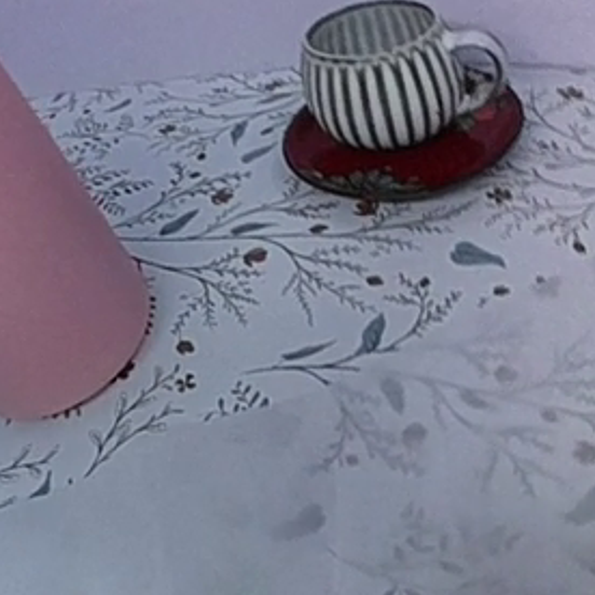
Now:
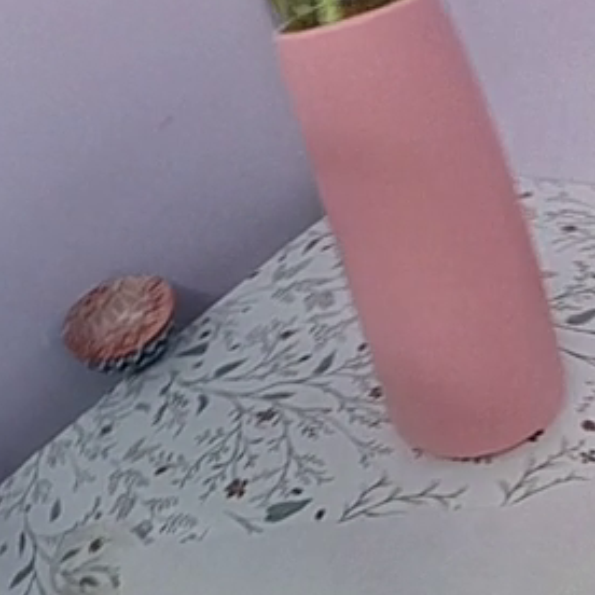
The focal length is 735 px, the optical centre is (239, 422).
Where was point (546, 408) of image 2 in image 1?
[132, 337]
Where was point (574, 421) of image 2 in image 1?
[169, 345]
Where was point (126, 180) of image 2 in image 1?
out of view
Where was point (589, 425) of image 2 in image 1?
[185, 346]
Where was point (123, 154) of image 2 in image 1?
out of view
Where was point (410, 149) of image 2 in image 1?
out of view
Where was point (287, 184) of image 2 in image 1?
out of view
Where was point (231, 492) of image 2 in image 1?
out of view
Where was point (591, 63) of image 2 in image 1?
out of view
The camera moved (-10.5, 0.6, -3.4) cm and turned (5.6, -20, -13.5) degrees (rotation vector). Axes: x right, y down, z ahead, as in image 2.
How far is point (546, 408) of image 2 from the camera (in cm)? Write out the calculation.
In image 1: (132, 337)
Lens distortion: too large to triangulate
Estimated depth ≈ 43.0 cm
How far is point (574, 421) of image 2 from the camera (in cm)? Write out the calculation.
In image 1: (169, 345)
Lens distortion: too large to triangulate
Estimated depth ≈ 43.5 cm
